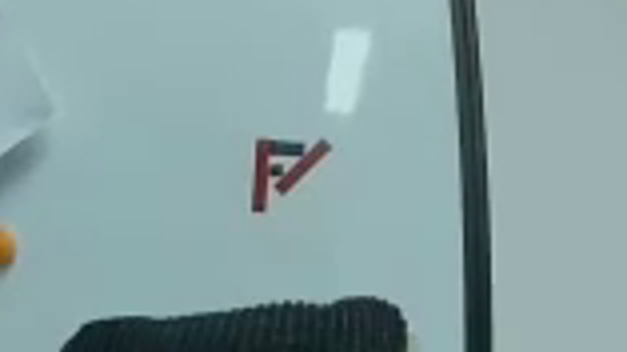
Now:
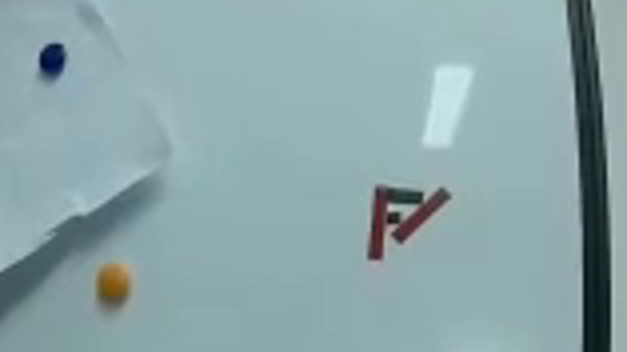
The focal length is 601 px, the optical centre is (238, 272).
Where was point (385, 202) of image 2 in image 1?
[267, 154]
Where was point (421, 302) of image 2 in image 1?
[304, 252]
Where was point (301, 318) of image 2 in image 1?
[187, 272]
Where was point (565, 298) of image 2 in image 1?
[445, 245]
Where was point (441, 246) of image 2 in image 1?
[323, 196]
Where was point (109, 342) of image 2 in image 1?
out of view
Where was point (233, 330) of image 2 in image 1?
[121, 288]
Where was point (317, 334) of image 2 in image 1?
[204, 287]
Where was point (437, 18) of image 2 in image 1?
out of view
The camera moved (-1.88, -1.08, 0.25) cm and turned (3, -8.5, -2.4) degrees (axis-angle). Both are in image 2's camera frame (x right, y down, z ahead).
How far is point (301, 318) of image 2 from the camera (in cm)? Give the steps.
Match in image 1: (187, 272)
Lens distortion: small
Corrected for the turn = (187, 272) rotated by (-3, 8.5, 2.4) degrees = (276, 303)
Shift in x = 276 - 301 = -25 px
Pixels from centre = 276 - 238 = 38 px
Depth = (focal length * move right - pixels from centre * move ahead) / shift = (601 * (-1.88) - 38 * 0.25) / (-25) = (-1129.88 - 9.5) / (-25) = -1139.38 / (-25) = 45.6 cm
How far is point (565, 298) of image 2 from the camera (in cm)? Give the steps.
Match in image 1: (445, 245)
Lens distortion: too large to triangulate
Depth by eye: about 40.4 cm
